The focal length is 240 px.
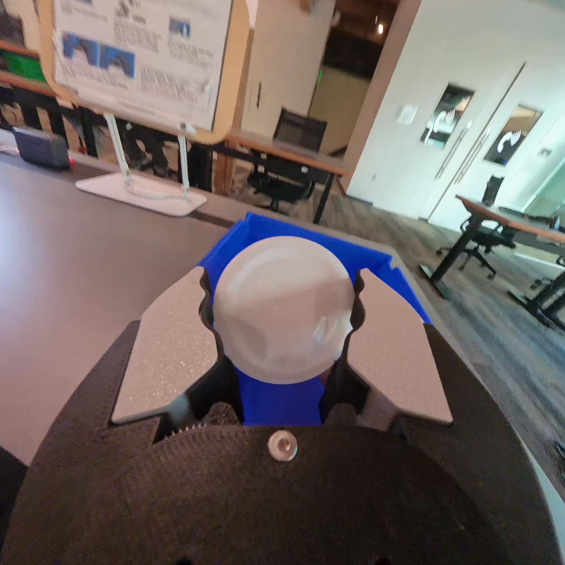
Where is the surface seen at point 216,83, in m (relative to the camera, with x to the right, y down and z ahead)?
(-0.116, -0.350, 0.417)

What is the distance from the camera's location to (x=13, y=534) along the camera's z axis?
41 millimetres

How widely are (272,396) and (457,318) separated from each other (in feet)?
7.04

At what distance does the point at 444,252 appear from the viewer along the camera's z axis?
316.4cm

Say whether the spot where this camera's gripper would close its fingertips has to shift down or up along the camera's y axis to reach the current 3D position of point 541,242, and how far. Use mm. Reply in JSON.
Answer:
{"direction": "up", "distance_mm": 284}

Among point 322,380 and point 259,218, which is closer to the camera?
point 322,380

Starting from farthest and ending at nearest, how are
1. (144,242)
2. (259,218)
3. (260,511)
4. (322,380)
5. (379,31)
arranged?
(379,31) → (144,242) → (259,218) → (322,380) → (260,511)

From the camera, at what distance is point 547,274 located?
11.510 ft

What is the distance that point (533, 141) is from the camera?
3726 mm

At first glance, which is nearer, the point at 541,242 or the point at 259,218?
the point at 259,218

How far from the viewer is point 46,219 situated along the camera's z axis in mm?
365

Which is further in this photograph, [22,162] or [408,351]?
[22,162]

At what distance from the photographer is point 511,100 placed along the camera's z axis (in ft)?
11.46

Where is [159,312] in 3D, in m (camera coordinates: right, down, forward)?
(-0.047, 0.012, 0.091)

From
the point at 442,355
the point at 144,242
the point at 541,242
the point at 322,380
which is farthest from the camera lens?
the point at 541,242

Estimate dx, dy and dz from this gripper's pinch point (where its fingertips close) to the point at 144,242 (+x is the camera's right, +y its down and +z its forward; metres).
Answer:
(-0.222, -0.057, 0.240)

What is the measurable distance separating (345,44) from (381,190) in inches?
127.82

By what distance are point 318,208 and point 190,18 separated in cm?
174.6

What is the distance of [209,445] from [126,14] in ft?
2.06

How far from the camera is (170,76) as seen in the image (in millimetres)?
413

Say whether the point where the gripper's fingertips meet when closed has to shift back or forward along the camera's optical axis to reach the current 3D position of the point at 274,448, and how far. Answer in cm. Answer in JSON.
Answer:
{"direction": "back", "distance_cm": 9.3}

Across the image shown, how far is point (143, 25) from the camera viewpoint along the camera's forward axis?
15.42 inches

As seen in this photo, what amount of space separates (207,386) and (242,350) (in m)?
0.05

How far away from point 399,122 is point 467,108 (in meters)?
0.96

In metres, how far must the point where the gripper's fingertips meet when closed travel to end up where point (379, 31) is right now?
6.80

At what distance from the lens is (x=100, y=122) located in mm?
1603

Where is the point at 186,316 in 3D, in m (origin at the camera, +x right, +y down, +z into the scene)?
(-0.036, 0.013, 0.089)
